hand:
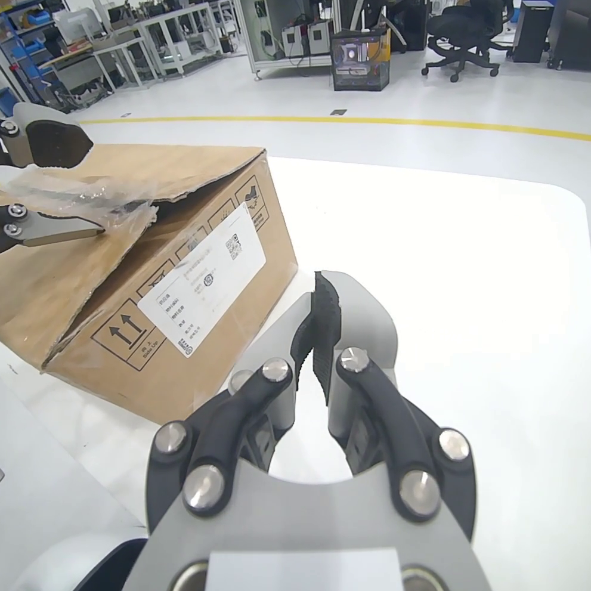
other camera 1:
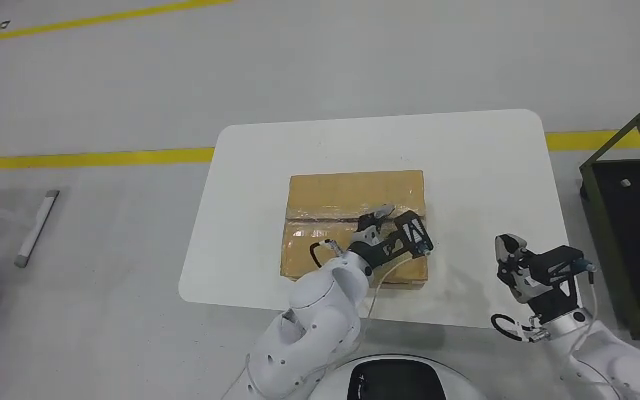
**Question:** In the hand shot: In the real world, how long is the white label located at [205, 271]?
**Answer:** Looks like 12.7 cm.

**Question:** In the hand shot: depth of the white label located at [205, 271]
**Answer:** 24.4 cm or so.

